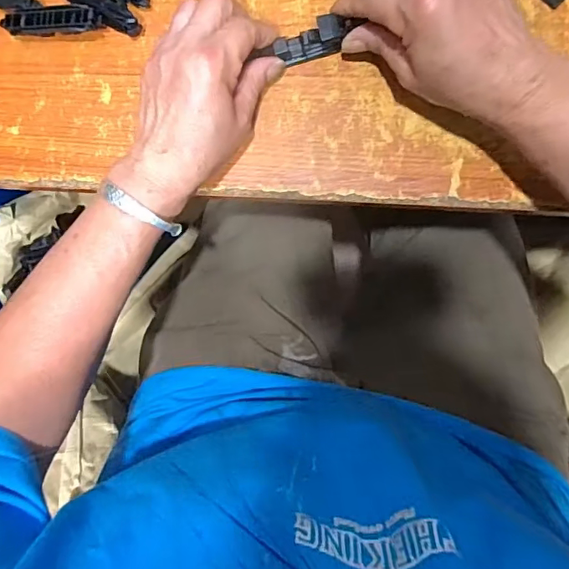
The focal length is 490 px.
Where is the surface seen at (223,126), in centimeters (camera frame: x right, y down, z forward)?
(-3.9, -10.1, 29.8)

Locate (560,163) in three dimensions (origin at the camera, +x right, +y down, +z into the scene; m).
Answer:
(0.150, -0.069, 0.282)

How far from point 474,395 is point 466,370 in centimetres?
2.1

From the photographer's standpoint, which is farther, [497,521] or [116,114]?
[116,114]

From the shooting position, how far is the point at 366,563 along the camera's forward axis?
277 mm

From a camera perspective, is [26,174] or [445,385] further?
[445,385]

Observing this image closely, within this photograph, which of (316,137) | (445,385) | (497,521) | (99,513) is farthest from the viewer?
(445,385)

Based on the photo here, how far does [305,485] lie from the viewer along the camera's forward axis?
310mm

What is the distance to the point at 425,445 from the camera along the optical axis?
0.366m

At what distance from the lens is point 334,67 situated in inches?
13.46

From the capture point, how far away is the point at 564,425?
1.570 ft

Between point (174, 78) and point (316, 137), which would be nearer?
point (174, 78)

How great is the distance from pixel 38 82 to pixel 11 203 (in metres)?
0.467

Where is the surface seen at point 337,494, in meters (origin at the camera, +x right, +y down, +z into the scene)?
(0.028, 0.117, 0.312)

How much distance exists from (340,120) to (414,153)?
0.056 meters

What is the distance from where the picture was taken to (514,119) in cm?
28.0

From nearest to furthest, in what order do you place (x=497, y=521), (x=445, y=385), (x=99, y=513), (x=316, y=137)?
(x=99, y=513) < (x=497, y=521) < (x=316, y=137) < (x=445, y=385)

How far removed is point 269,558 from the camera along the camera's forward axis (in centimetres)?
25.6

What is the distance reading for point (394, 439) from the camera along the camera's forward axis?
1.209 ft

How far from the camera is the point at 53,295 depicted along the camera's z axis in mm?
294

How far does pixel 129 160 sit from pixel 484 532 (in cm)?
29.1

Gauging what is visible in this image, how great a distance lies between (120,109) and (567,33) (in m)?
0.319

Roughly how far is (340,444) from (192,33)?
0.286m
